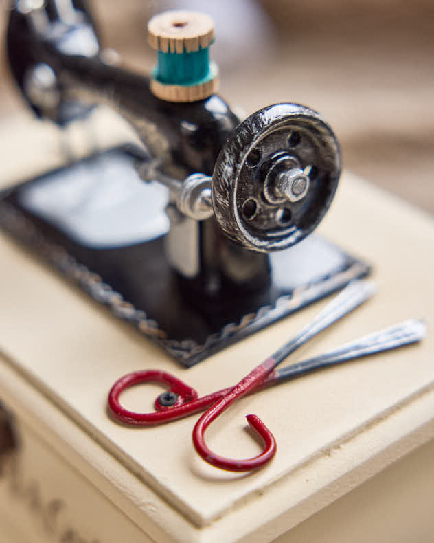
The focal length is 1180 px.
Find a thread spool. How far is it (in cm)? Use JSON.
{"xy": [183, 56], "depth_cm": 16.1}
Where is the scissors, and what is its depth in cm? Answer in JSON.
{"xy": [259, 377], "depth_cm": 15.8}
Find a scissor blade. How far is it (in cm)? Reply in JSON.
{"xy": [358, 349], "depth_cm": 16.5}
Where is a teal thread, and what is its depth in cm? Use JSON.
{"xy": [183, 68], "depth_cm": 16.2}
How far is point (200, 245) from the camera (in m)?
0.171
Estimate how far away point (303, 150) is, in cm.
15.7
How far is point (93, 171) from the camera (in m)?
0.207
